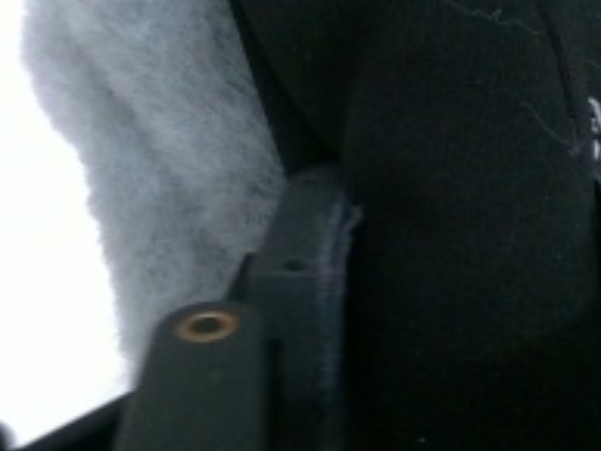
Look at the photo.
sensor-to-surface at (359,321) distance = 8.6 cm
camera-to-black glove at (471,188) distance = 8.3 cm
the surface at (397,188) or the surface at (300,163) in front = the surface at (397,188)
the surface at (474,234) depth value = 8.2 cm
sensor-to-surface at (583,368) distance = 7.8 cm
